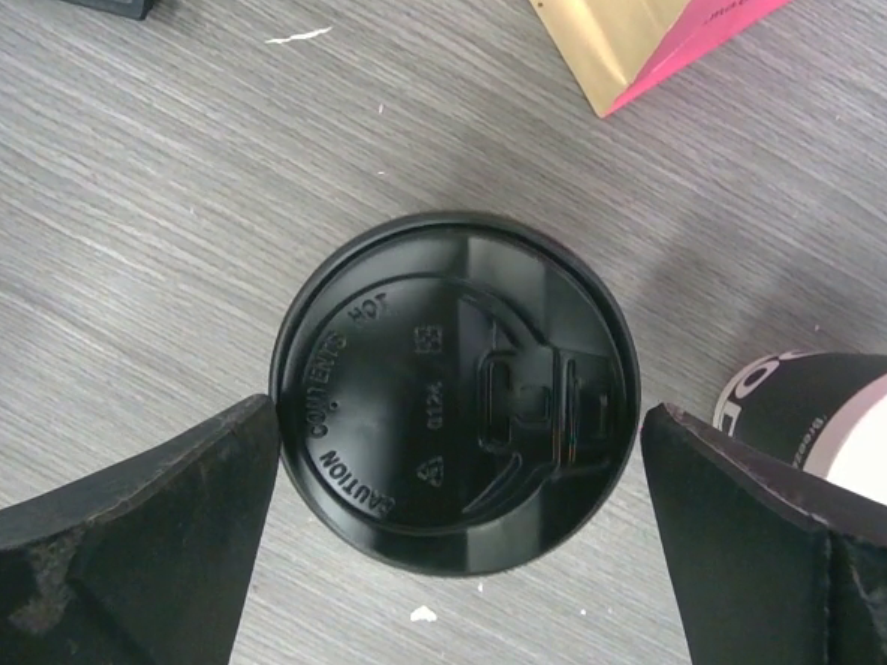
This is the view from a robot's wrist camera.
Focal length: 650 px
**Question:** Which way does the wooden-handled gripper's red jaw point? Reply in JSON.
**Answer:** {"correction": "The gripper has no red jaw or wooden handle in view; its two jaws are dark grey or black."}

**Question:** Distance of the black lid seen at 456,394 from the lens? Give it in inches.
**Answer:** about 5.7 inches

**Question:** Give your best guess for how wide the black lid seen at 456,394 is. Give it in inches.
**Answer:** about 3.3 inches

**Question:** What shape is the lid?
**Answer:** Round, like a disc

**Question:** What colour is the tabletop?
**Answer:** The tabletop is grey with a streaky, wood-like grain.

